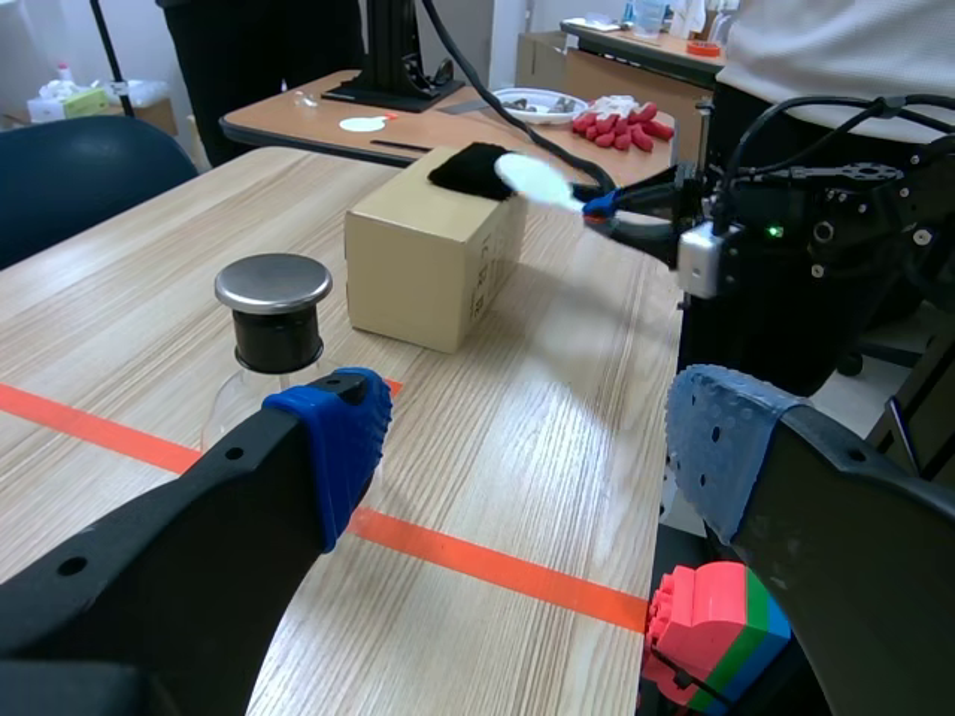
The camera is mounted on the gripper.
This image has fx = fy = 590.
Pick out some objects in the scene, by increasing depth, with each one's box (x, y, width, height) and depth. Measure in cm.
glass jar: [201, 254, 139, 198], 24.5 cm
colorful toy block: [643, 562, 148, 153], 26.4 cm
cardboard box: [345, 148, 182, 204], 43.4 cm
dark blue chair: [0, 116, 197, 152], 62.0 cm
red glove: [572, 103, 102, 51], 93.3 cm
white plate: [494, 88, 94, 36], 104.3 cm
black monitor stand: [322, 0, 141, 112], 104.7 cm
cardboard box: [516, 31, 51, 61], 247.3 cm

